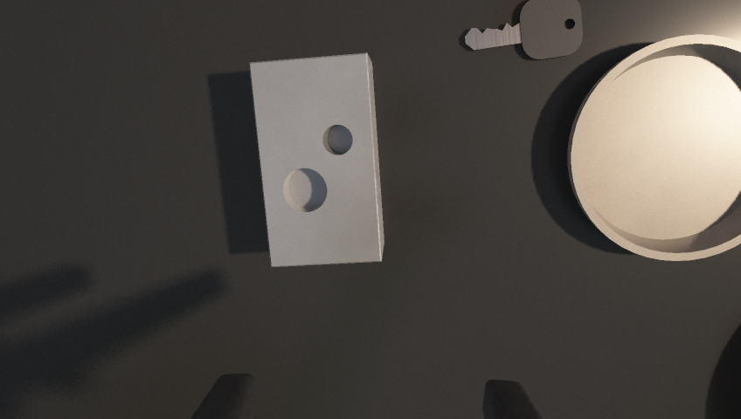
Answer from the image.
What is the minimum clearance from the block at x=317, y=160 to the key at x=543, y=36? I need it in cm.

3.8

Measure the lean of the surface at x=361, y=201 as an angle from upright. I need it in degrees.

90

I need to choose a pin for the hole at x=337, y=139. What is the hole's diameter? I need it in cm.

1.1

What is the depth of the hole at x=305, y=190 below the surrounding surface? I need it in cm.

0.8

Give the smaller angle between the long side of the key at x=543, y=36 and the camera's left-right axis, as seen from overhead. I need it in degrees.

8

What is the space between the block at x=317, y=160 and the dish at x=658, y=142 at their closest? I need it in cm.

7.4

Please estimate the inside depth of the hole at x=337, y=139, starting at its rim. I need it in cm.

1.4

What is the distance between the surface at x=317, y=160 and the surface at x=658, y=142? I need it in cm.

13.4

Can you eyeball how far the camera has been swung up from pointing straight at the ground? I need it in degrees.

11

